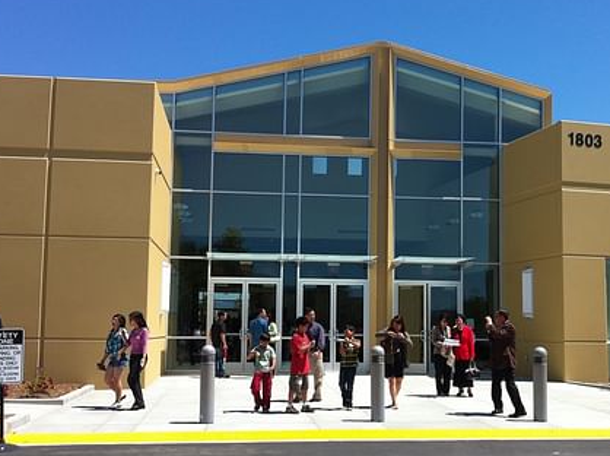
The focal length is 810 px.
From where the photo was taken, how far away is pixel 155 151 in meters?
18.1

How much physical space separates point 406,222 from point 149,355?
8.60 meters

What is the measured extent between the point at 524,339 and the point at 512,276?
6.44 feet

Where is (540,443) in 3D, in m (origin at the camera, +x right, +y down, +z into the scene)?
(3.22, 2.94, 10.84)

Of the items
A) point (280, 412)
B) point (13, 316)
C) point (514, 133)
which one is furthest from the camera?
point (514, 133)

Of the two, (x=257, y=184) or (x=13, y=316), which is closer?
(x=13, y=316)

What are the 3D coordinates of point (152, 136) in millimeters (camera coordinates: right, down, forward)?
(-3242, -1943, 17569)

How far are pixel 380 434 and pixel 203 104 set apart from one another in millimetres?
13556

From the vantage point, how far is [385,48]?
23010 millimetres

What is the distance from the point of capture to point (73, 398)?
584 inches

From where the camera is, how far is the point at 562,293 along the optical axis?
19283 millimetres

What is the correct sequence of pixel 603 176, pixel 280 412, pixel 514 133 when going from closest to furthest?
pixel 280 412
pixel 603 176
pixel 514 133

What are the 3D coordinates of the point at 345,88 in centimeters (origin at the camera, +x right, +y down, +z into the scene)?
(116, -399, 2328)

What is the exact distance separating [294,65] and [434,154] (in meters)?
4.70

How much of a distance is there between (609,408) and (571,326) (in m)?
4.81

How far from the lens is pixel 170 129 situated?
71.3 feet

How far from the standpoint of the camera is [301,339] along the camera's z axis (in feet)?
43.9

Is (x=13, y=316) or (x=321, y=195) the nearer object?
(x=13, y=316)

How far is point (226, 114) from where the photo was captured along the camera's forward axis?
22.8 meters

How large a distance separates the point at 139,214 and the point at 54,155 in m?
2.10

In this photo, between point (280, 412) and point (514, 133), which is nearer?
point (280, 412)

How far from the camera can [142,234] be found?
17.2 metres

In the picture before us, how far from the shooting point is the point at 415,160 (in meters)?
23.1
